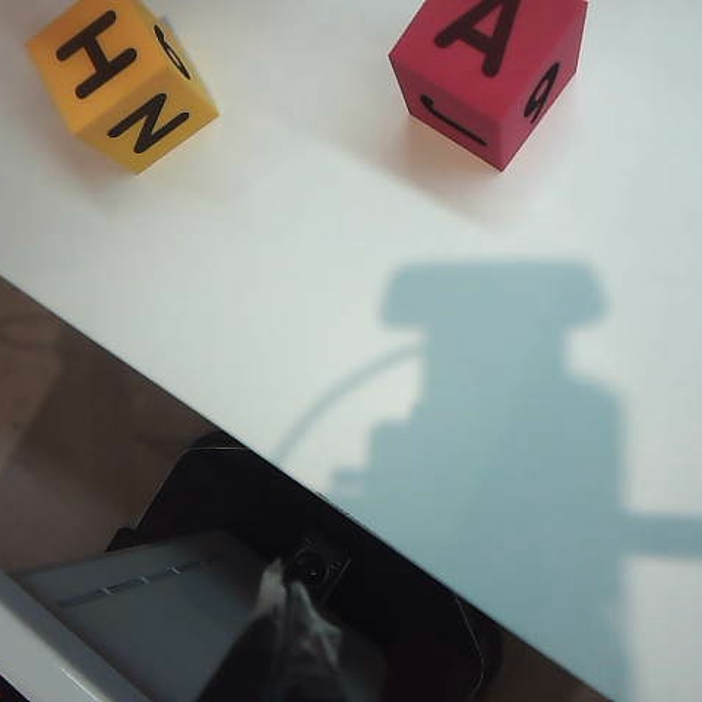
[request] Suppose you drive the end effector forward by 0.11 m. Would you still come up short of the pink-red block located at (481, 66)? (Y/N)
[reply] Y
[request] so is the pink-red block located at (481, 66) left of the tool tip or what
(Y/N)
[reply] N
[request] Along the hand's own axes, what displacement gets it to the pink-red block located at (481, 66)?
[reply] right: 0.052 m, up: 0.044 m and forward: 0.192 m
